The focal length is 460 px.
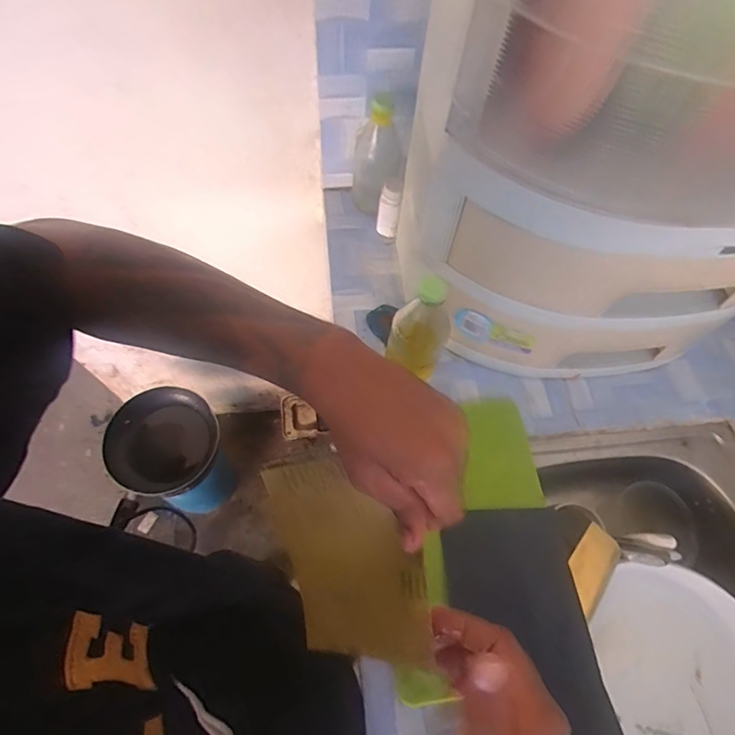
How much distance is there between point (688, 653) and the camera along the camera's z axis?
0.497m

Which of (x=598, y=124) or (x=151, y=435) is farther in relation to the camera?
(x=151, y=435)

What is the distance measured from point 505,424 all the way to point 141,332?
16.54 inches

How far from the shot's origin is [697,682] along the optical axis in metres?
0.487

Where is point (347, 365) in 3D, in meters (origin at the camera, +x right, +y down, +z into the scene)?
(-0.012, -0.001, 0.288)

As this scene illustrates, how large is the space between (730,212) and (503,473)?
0.345 metres

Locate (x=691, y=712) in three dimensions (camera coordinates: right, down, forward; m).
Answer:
(0.332, 0.354, 0.477)

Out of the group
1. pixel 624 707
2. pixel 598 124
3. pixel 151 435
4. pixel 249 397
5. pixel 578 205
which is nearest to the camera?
pixel 598 124

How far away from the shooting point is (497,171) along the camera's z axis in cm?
41.0

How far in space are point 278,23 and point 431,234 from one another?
0.337 m

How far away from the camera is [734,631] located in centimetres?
49.7

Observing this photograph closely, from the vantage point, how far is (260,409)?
60.37 inches

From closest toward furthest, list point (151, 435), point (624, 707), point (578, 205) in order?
point (578, 205) → point (624, 707) → point (151, 435)

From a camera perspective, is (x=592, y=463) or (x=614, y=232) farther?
(x=592, y=463)

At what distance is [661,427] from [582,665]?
0.305m

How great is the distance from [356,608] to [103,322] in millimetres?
273

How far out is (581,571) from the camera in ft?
1.676

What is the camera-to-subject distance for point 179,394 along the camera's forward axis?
115.4 cm

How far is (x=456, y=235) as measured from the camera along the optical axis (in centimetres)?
47.9

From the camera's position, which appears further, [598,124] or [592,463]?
[592,463]

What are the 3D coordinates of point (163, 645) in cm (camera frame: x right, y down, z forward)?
(-26.1, 35.6, 59.6)

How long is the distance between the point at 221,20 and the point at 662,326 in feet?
2.003

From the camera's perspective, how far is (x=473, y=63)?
1.134 feet
